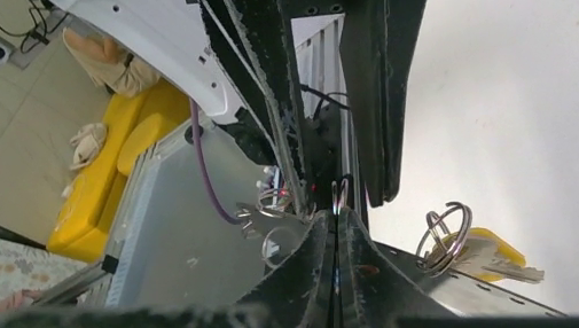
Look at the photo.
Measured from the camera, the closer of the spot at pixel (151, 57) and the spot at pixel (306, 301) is the spot at pixel (306, 301).
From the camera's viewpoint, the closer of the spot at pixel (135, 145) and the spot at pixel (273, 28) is the spot at pixel (273, 28).
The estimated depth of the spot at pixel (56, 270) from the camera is 102.8 inches.
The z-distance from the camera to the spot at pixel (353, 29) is 6.5 inches.
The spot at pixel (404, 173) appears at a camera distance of 20.3 inches.
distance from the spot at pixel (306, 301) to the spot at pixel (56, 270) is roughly 111.4 inches
